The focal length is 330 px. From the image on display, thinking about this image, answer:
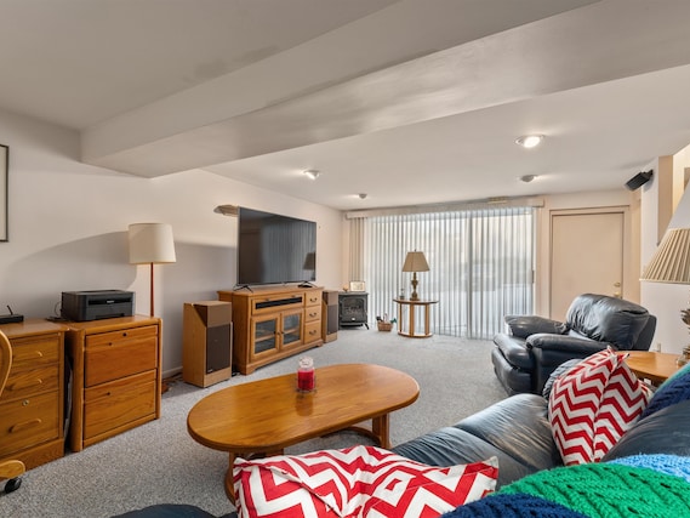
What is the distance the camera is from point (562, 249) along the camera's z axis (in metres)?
4.91

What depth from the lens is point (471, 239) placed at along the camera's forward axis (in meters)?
5.43

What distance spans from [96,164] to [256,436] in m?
2.50

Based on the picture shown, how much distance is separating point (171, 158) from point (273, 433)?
2.07 metres

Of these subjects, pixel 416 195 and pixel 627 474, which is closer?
pixel 627 474

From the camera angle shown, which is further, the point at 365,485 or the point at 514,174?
the point at 514,174

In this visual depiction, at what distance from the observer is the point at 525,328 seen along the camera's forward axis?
361 cm

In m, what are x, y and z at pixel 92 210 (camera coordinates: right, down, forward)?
(-2.08, -0.40, 2.65)

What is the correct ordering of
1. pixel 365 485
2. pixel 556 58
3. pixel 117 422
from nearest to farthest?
pixel 365 485 → pixel 556 58 → pixel 117 422

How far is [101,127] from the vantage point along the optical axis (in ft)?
7.91

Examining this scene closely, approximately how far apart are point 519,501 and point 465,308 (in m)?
5.39

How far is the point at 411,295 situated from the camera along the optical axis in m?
5.58

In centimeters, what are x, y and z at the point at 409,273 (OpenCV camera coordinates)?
(111, 26, 594)

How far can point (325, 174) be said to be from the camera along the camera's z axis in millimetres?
3825

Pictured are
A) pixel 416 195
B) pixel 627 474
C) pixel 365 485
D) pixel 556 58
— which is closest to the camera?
pixel 627 474

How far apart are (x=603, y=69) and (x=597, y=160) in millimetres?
2443

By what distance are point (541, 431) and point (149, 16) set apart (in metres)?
2.45

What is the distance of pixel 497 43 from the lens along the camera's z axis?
121cm

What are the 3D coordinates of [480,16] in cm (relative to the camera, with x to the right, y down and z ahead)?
(46, -83, 117)

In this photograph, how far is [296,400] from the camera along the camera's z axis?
1.86 metres

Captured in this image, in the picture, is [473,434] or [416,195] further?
[416,195]

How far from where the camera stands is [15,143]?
2.19 meters

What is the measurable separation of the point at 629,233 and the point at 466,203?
2.05m
